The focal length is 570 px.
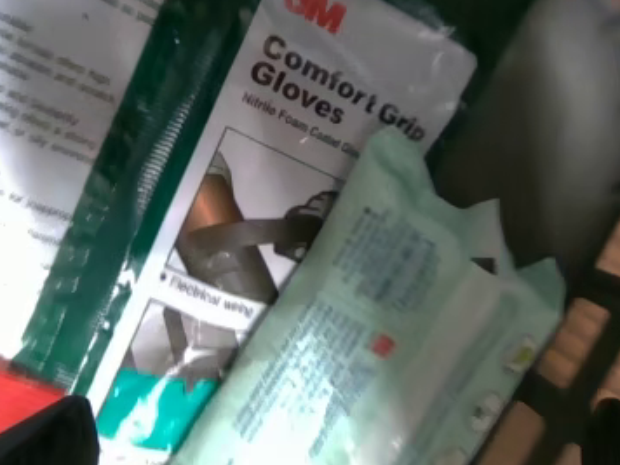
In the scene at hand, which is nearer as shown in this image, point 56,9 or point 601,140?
point 56,9

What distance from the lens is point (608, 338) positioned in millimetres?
153

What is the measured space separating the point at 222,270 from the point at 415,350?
0.055 meters

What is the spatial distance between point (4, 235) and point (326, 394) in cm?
8.8

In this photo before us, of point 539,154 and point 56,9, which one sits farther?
point 539,154

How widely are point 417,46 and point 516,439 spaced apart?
116 millimetres

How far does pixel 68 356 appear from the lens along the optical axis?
14.5 centimetres

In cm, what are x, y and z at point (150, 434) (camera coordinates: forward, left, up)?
(15.2, 4.2, -5.4)

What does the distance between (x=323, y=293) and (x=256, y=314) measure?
1.9 cm

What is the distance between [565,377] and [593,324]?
17 mm

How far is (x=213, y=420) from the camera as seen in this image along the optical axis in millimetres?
150

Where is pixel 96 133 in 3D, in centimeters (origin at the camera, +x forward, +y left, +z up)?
(13.7, 5.1, 2.4)

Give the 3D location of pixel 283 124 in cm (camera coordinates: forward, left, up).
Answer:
(14.5, 0.7, 2.8)

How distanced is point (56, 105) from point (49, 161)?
0.013 m

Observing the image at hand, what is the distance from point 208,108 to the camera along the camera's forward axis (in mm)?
141

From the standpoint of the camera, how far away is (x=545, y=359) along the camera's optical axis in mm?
167

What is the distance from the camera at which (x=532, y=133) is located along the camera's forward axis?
164 mm

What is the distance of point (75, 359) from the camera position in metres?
0.146

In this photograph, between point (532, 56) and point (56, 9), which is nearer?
point (56, 9)

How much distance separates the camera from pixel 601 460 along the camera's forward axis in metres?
0.088

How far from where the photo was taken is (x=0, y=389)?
0.141 meters
